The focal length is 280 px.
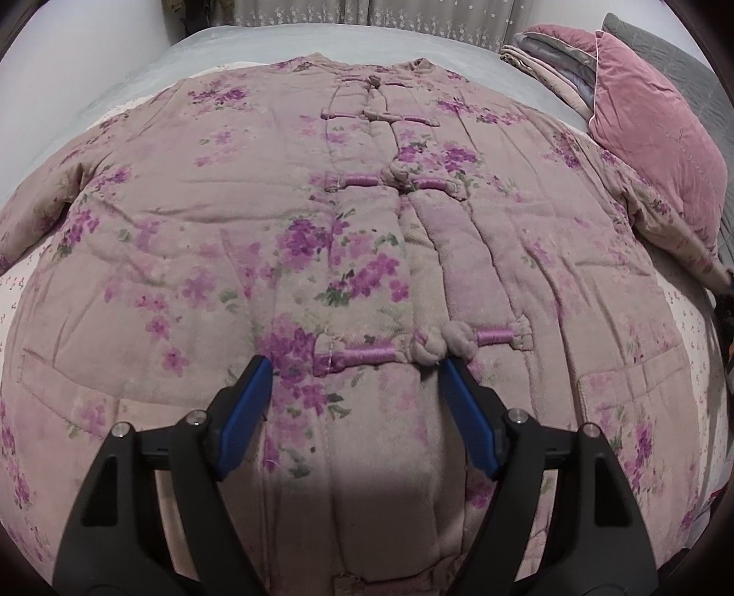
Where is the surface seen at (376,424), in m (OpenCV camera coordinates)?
(0.007, 0.053, 0.105)

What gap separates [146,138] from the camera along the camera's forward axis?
0.186 metres

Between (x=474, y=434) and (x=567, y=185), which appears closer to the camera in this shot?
(x=474, y=434)

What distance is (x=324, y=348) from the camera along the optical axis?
118 millimetres

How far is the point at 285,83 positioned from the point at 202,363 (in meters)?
0.318

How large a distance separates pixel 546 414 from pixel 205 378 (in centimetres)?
16.2

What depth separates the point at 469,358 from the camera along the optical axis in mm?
118

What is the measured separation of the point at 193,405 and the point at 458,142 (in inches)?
10.60

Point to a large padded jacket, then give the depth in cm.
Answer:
[284, 239], 14.4 cm

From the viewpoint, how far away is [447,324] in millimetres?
121

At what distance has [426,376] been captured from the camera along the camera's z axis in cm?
11.7

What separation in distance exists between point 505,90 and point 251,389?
711 millimetres

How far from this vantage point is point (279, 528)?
0.257ft

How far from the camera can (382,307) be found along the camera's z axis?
0.426 feet

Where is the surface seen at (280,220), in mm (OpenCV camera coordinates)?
(-44, -40, 150)

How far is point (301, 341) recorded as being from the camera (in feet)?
0.390

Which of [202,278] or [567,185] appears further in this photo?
[567,185]
